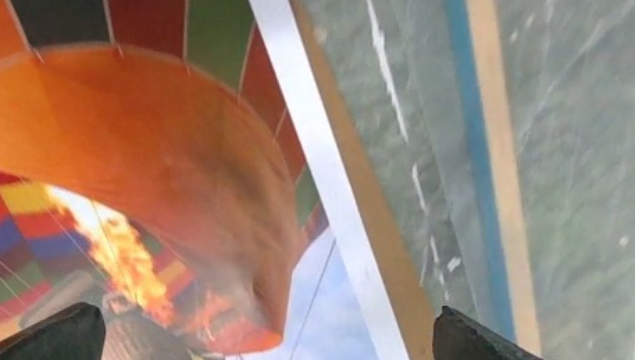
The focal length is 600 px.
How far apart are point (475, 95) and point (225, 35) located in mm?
131

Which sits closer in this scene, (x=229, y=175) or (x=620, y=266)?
(x=229, y=175)

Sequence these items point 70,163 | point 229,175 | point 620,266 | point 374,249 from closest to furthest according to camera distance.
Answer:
point 70,163 → point 229,175 → point 374,249 → point 620,266

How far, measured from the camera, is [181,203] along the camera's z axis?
0.932 feet

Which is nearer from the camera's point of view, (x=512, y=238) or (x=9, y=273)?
(x=9, y=273)

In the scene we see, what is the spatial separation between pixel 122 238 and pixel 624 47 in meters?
0.280

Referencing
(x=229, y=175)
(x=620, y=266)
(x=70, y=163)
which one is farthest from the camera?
(x=620, y=266)

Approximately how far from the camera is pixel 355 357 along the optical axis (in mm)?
327

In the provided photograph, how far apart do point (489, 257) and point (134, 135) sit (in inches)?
8.00

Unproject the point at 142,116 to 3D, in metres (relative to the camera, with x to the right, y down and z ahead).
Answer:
(-0.079, -0.028, 0.270)

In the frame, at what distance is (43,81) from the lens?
0.836 feet

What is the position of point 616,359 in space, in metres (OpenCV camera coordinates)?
(0.193, 0.116, 0.384)

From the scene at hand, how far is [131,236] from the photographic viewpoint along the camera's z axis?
0.919 ft

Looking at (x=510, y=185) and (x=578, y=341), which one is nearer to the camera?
(x=510, y=185)

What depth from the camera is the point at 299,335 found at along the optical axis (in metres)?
0.315

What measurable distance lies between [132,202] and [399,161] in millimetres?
134

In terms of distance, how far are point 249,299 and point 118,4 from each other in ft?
0.495

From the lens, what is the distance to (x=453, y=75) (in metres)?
0.311

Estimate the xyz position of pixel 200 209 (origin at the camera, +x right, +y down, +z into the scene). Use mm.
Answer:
(-56, 14, 287)

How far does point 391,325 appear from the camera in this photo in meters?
0.329

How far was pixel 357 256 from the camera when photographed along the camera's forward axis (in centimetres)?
31.5

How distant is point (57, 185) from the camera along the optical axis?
0.265 m

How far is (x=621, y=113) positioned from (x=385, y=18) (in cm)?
15.0
